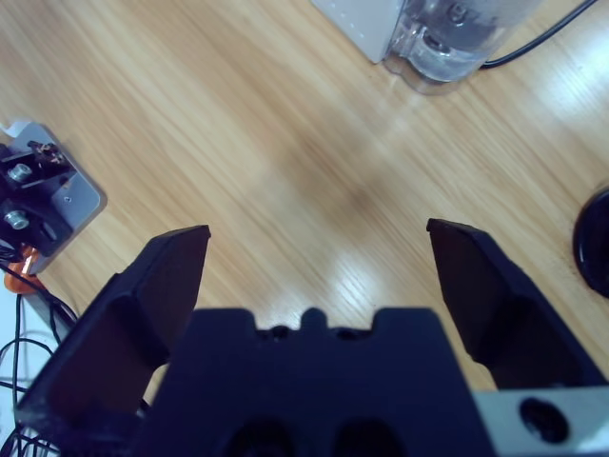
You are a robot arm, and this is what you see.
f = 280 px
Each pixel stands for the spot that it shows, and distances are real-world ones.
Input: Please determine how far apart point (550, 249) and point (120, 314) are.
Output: 33.0 centimeters
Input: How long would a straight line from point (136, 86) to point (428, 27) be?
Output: 26.0 centimeters
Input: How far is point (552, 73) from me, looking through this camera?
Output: 25.6 centimeters
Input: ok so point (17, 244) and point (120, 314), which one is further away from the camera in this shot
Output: point (17, 244)
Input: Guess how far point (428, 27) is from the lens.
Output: 19.6 centimeters
